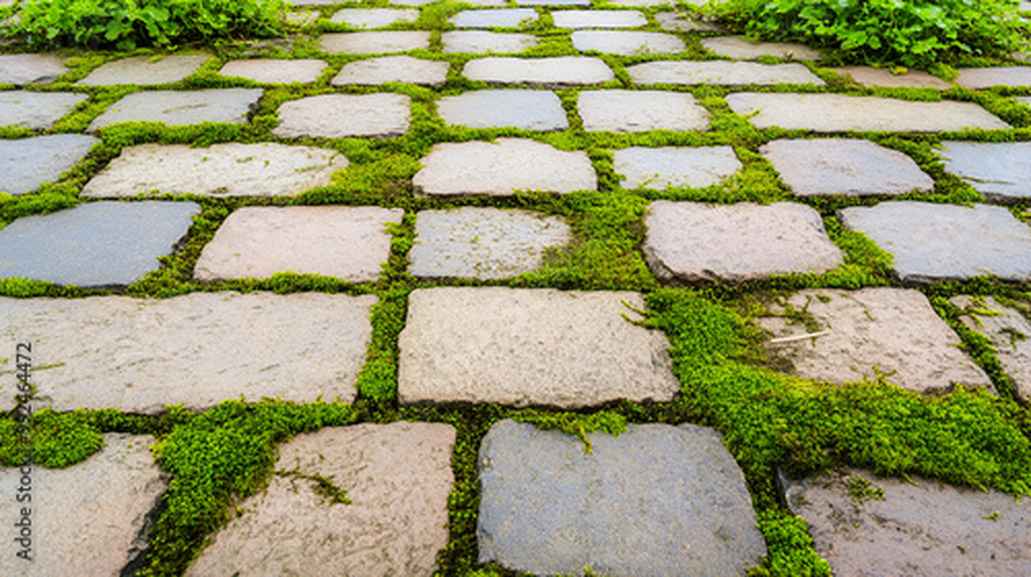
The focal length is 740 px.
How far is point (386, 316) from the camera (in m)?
0.580
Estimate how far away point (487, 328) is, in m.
0.568
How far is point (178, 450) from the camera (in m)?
0.465
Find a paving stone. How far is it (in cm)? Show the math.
Location: (530, 349)
Edge pixels: (401, 343), (669, 355)
Size in the image = sqrt((669 - 401)^2 + (355 - 343)^2) = 268 px
True size ≈ 20.0 cm
Distance = focal length * true size / size in the image = 740 * 20.0 / 268 = 55.2 cm
